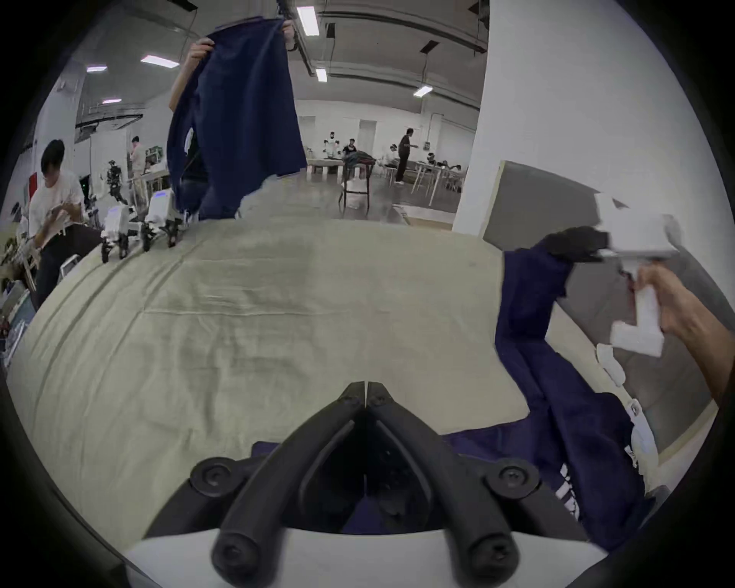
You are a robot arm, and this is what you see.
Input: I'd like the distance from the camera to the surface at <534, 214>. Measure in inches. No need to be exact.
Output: 24 in
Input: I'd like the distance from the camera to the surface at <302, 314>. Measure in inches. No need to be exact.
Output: 14 in
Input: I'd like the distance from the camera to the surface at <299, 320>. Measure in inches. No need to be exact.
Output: 14 in
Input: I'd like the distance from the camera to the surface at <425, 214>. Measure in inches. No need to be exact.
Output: 120 in
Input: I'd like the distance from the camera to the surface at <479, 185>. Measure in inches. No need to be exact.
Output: 42 in
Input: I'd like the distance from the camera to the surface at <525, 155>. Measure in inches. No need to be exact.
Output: 27 in
